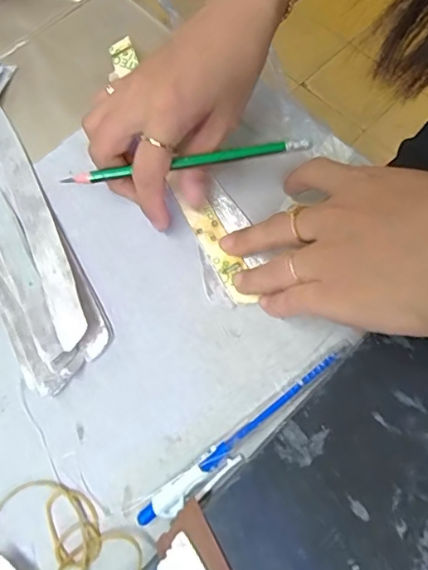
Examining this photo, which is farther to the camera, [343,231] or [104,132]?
[104,132]

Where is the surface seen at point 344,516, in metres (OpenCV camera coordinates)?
(0.058, 0.098, 0.271)

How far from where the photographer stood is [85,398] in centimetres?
30.0

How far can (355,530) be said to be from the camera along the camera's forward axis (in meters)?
0.270

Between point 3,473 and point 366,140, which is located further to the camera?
point 366,140

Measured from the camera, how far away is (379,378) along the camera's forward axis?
0.285 meters

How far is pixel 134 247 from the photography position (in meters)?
0.322

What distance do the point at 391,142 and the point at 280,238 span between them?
103.8cm

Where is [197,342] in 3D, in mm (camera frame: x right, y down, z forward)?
(-10, 28, 312)

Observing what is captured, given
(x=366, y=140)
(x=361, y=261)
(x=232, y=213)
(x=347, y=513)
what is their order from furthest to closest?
(x=366, y=140)
(x=232, y=213)
(x=347, y=513)
(x=361, y=261)

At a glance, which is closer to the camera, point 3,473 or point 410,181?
point 410,181

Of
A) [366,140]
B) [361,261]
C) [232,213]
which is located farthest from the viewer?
[366,140]

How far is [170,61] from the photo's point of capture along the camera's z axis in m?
0.268

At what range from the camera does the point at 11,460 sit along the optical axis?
291mm

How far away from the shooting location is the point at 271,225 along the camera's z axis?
0.281m

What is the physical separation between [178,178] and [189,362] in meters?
0.105

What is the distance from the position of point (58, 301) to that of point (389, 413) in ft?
0.597

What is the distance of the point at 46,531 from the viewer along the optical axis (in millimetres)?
283

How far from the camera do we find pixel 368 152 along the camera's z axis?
118.9cm

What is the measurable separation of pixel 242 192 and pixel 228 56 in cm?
9.2

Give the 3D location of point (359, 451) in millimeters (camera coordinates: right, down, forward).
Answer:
(69, 74, 278)

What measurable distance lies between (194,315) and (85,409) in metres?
0.077

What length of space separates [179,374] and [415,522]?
128 mm
